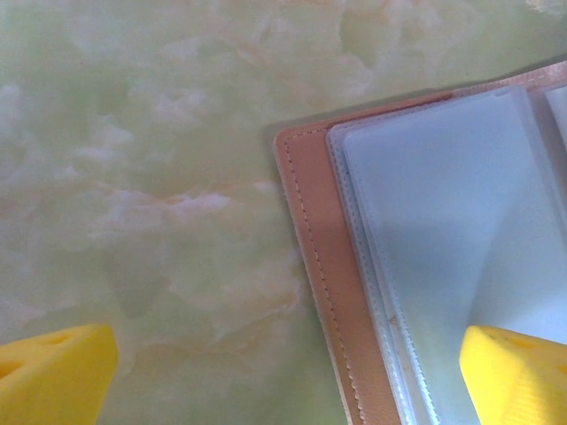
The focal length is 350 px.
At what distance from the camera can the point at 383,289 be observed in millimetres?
103

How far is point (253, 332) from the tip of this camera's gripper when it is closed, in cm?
1.4

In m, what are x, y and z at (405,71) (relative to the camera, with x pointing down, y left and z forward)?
(-0.046, -0.040, 0.114)

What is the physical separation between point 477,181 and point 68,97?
123 mm

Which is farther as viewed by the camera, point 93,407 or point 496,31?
point 496,31

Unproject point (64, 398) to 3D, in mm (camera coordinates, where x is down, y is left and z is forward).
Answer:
(40, 47, 74)

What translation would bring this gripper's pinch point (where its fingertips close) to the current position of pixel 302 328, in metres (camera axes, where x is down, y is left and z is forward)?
(0.005, -0.005, 0.009)

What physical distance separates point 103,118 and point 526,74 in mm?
138

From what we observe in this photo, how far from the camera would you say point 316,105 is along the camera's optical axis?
0.361 feet

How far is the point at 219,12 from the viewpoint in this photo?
11.0 cm

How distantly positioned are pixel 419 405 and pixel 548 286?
51mm

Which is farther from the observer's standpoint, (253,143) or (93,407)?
(253,143)

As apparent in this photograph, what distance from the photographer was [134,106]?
0.105 metres

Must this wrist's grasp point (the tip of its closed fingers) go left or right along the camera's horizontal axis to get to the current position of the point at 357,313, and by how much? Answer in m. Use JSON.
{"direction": "right", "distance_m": 0.021}

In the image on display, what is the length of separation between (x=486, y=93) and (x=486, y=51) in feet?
0.060

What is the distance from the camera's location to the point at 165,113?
0.106 metres

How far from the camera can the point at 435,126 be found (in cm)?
10.1

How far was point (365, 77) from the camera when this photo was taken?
11.2 centimetres

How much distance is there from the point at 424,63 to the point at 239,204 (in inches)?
3.03

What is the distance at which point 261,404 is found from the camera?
101mm

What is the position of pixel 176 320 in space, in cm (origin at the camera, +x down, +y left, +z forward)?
(3.2, 3.1, 10.1)

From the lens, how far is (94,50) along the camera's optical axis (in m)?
0.106

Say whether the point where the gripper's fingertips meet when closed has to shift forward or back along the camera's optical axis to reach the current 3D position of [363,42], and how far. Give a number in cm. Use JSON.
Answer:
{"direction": "forward", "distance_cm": 1.8}

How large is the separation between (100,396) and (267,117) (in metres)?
0.090
